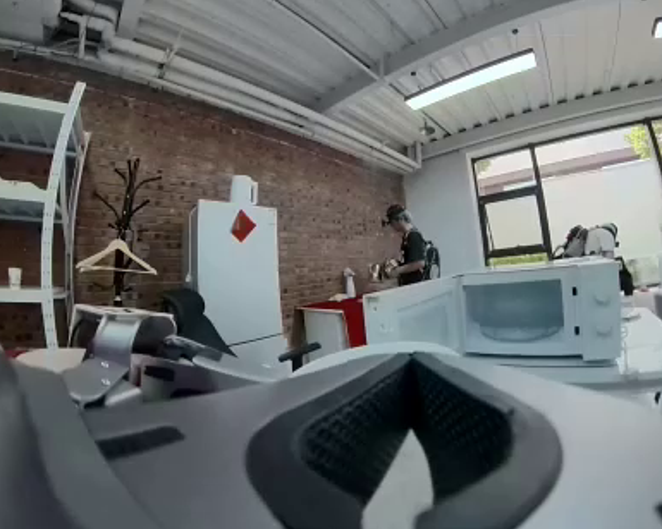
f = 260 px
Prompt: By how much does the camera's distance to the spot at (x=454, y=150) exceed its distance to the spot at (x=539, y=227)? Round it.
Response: 0.6 m

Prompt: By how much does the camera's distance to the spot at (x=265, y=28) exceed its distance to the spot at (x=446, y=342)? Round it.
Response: 0.9 m

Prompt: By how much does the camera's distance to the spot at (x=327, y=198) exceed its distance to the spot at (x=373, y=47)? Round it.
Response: 1.2 m

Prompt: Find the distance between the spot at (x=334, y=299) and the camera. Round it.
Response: 2.8 m

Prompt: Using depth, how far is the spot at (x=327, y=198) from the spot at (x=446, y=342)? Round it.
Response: 2.4 m

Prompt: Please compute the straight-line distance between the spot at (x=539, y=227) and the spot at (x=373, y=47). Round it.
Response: 2.8 m

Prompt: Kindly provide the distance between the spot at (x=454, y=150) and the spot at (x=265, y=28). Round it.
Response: 2.8 m

